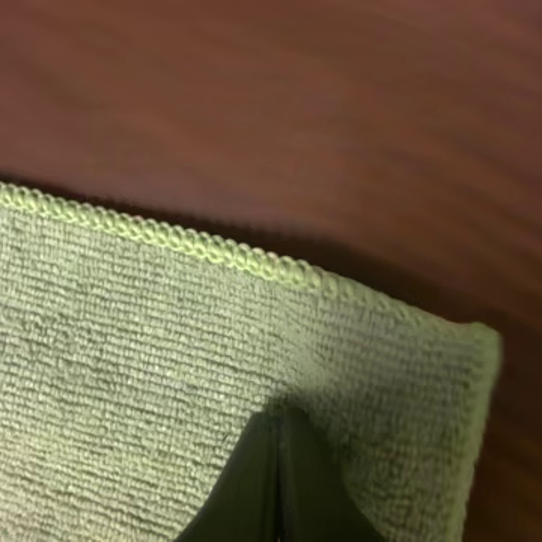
The TCP reaches the cloth near [51, 341] after a tool-frame translation of 5 centimetres left, 1 centimetre up and 2 centimetres forward.
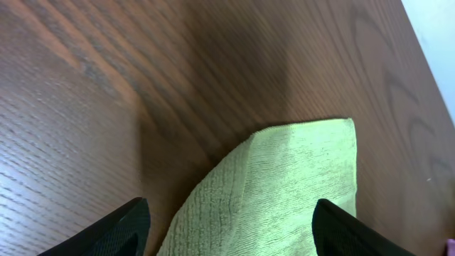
The TCP reaches the cloth near [244, 215] after a tool-frame translation of 1 centimetre right, 9 centimetres down and 9 centimetres forward.
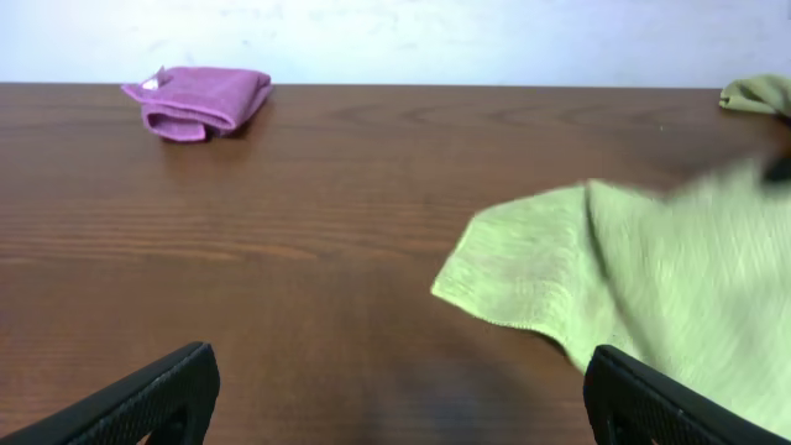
The TCP reaches the cloth near [193, 99] after a tool-frame translation of 22 centimetres left, 0 centimetres up and 38 centimetres forward.
